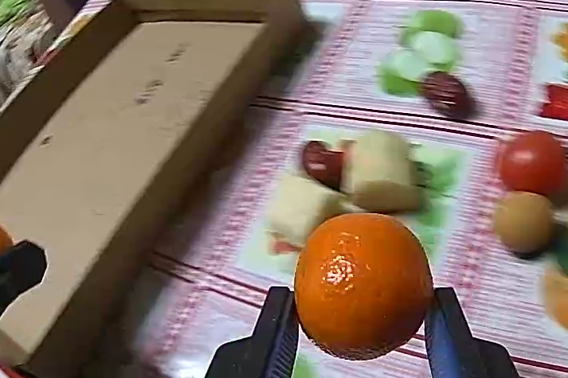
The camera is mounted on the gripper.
Would panning the wrist camera slightly right bring the cardboard tray near <99, 146> nearer the image centre?
no

Which way should the gripper drift, right or left, to bump into the cardboard tray near <99, 146>?
left

Suppose a person claims the orange near <365, 282> is farther from the lens than the tomato near <533, 161>. Is that person right or wrong?
wrong

When the orange near <365, 282> is pulled away from the tomato near <533, 161>, which side of the orange near <365, 282> goes first, right or left?
left

Which side edge, right or left, would the tomato near <533, 161> leave the frame through if it took the shortest horizontal path out?
right

If the picture loses rows of pixels from its top, does the tomato near <533, 161> outlast the orange near <365, 282>?
no

